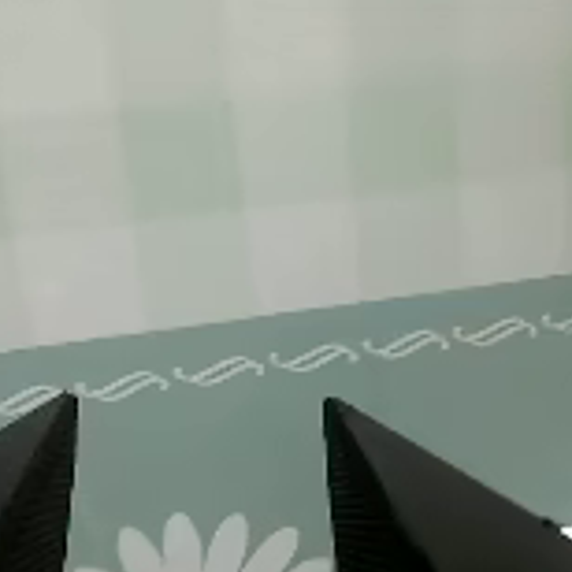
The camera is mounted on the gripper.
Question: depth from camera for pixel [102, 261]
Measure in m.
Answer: 0.299 m

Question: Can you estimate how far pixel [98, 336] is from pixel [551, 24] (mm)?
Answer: 191 mm

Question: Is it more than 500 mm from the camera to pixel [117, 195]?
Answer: no

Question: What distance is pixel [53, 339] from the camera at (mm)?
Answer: 300 mm

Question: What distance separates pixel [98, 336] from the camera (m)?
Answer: 0.303 m

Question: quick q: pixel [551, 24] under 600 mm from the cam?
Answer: yes

